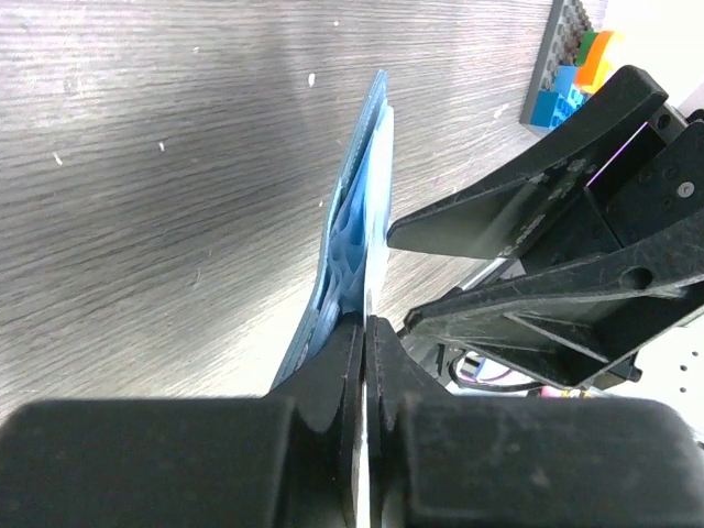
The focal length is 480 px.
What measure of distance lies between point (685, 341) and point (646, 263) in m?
0.308

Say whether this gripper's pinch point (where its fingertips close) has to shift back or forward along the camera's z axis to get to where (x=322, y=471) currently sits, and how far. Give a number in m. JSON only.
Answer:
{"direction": "back", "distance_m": 0.100}

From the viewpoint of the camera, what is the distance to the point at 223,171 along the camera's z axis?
197 mm

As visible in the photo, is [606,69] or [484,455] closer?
[484,455]

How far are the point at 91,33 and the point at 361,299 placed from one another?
11.4cm

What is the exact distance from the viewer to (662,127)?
0.588 feet

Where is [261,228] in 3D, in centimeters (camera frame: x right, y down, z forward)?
(-4.2, -1.7, 22.3)

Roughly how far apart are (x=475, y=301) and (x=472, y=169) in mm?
243

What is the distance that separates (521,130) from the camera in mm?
452

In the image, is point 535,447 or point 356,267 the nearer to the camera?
point 535,447

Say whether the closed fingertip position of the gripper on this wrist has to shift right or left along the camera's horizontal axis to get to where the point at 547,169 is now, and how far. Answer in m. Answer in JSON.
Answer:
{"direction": "right", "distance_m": 0.077}

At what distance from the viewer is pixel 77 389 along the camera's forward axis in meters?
0.176

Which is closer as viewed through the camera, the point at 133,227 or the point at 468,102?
the point at 133,227

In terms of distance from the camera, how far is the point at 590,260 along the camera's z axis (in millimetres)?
163

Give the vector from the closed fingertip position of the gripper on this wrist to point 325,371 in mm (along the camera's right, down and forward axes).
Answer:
(-8, 3, -52)

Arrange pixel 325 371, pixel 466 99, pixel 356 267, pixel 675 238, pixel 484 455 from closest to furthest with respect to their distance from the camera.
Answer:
pixel 484 455 → pixel 325 371 → pixel 356 267 → pixel 675 238 → pixel 466 99

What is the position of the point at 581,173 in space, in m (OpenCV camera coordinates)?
(0.095, -0.038, 0.193)

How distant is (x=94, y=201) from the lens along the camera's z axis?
160mm

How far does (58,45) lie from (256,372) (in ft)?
0.554

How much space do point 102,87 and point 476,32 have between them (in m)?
0.262

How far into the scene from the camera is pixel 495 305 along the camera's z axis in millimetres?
167

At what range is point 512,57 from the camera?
0.383 meters

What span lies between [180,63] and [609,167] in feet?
0.572

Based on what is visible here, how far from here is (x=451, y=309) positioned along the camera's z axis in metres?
0.171

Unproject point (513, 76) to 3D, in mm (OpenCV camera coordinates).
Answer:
(137, -160, 398)

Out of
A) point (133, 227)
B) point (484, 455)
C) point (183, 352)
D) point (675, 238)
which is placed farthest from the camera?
point (183, 352)

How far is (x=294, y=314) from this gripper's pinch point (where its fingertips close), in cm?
11.8
